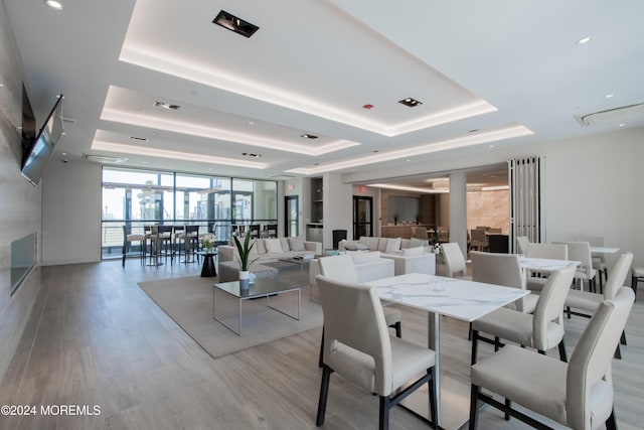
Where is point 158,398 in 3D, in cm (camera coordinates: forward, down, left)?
(226, 137, 122)

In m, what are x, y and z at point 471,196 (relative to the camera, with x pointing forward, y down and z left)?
(13.57, -0.81, -6.68)

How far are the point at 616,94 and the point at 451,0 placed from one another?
10.5ft

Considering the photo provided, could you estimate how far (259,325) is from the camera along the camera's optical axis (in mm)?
3764

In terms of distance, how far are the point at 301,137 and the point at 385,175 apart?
146 inches

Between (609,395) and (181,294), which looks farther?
(181,294)

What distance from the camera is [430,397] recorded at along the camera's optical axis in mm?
1956

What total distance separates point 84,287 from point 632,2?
8077mm

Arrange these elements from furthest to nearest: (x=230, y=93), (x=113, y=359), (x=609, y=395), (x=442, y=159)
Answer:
(x=442, y=159) > (x=230, y=93) > (x=113, y=359) > (x=609, y=395)

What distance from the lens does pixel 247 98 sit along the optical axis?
4000mm

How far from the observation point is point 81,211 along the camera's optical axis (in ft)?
27.7

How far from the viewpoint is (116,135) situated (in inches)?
245

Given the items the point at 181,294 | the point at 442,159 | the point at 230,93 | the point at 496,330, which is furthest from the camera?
the point at 442,159

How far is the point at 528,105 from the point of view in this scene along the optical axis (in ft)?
13.7

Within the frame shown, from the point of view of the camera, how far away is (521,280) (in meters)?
2.90

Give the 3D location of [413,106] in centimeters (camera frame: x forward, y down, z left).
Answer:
(473, -169, -142)

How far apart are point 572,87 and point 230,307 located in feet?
17.2

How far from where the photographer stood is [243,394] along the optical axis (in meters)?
2.32

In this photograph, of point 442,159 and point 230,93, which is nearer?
point 230,93

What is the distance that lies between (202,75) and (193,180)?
7586 millimetres

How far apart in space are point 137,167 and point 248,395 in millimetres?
8954

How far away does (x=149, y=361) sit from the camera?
112 inches
